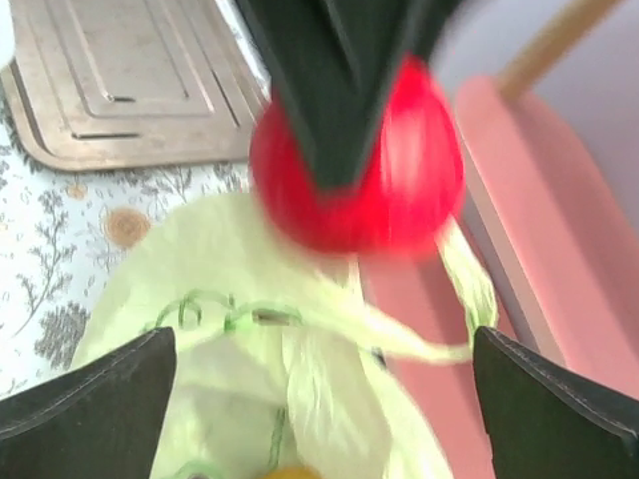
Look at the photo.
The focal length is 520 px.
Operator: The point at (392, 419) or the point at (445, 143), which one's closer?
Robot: point at (445, 143)
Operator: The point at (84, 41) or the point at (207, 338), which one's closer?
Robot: point at (207, 338)
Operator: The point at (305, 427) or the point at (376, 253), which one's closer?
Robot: point at (376, 253)
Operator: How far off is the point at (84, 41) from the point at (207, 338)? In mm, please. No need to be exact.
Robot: 415
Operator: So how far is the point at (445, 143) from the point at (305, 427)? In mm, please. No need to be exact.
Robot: 192
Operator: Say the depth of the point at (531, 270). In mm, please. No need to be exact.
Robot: 361
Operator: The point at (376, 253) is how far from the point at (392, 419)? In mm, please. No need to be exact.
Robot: 125
